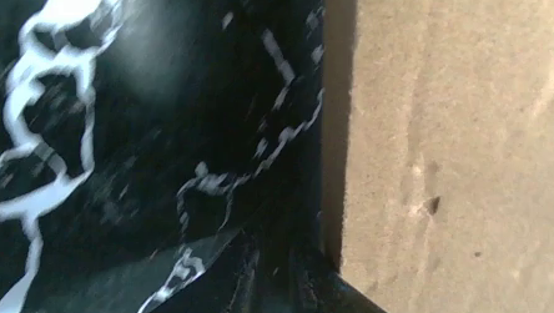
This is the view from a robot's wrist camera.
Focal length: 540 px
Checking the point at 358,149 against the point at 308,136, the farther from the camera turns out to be the point at 308,136.
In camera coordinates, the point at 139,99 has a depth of 11.5 centimetres.
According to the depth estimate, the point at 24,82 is 10.0 centimetres from the camera.
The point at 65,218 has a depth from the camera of 12.1 centimetres.
